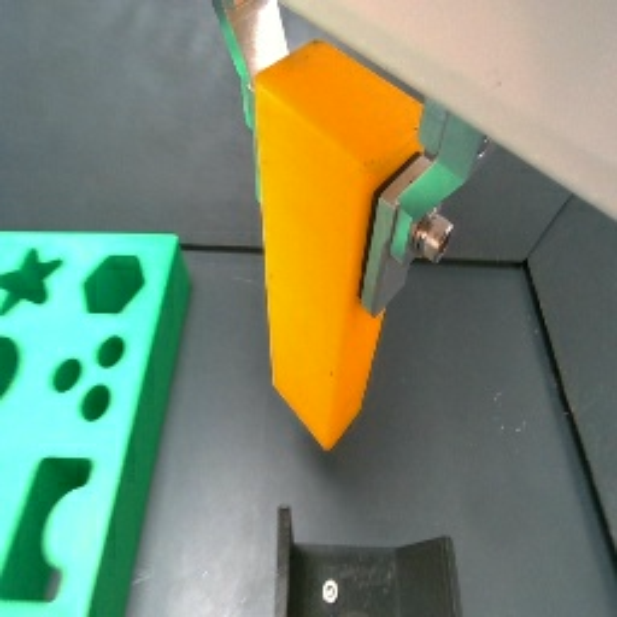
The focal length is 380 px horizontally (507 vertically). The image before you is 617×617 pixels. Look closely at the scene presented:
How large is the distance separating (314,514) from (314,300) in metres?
0.170

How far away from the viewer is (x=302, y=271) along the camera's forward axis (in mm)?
148

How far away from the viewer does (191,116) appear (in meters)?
0.368

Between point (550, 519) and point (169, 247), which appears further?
point (169, 247)

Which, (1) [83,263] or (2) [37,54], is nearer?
(1) [83,263]

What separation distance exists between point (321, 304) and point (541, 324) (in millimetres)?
293

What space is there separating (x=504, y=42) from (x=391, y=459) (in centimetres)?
26.3

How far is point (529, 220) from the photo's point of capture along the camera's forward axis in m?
0.359

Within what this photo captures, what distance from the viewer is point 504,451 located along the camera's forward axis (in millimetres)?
294

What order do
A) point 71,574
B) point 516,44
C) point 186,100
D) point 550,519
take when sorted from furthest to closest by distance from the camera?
point 186,100, point 550,519, point 71,574, point 516,44

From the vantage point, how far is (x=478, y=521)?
0.271 metres

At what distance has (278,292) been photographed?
0.172 metres

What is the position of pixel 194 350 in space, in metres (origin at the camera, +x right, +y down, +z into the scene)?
(-0.097, 0.027, 0.341)

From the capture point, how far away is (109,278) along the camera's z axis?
33.8 cm

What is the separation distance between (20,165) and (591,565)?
0.563m

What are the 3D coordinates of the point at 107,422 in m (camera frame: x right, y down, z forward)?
(-0.133, 0.057, 0.257)

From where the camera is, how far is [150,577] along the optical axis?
259 millimetres

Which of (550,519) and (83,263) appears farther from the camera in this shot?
(83,263)

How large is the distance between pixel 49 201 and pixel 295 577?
1.211 feet

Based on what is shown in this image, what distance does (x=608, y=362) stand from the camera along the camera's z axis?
0.279m

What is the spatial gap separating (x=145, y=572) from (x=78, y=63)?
354mm

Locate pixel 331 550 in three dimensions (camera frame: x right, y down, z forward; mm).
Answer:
(21, 124, 259)

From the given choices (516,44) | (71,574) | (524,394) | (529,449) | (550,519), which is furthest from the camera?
(524,394)
